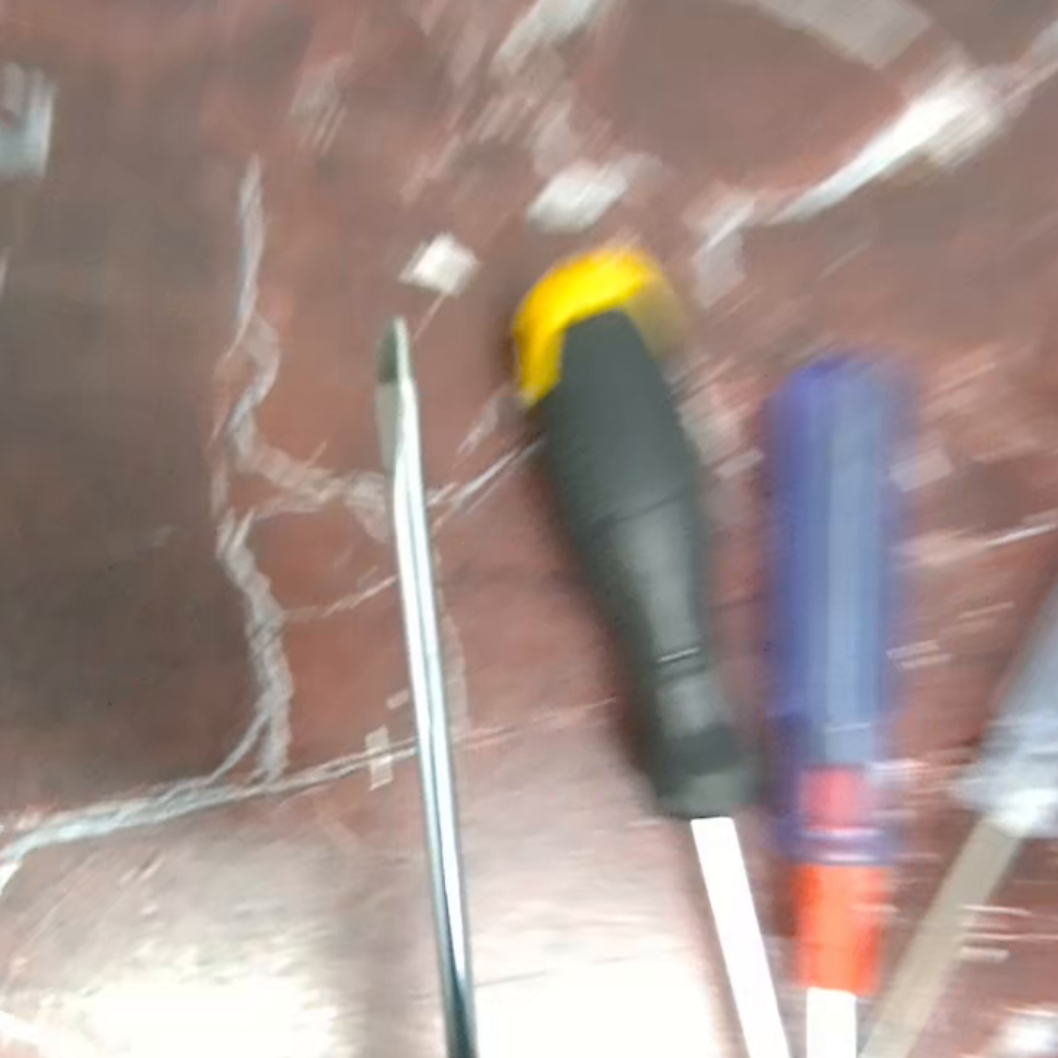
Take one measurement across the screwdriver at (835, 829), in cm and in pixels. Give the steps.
Actual span ≈ 1.9 cm
Endpoints: (781, 828), (888, 830)
Span in pixels = √((888 − 781)² + (830 − 828)²) = 107 px
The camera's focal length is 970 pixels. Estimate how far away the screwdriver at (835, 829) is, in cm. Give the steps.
Depth = focal length × actual span / span in pixels = 970 × 1.9 / 107 = 17.2 cm
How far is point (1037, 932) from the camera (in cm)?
19.5
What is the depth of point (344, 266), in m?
0.161
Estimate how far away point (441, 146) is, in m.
0.163
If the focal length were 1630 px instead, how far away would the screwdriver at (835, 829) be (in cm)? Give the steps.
Depth = focal length × actual span / span in pixels = 1630 × 1.9 / 107 = 28.9 cm
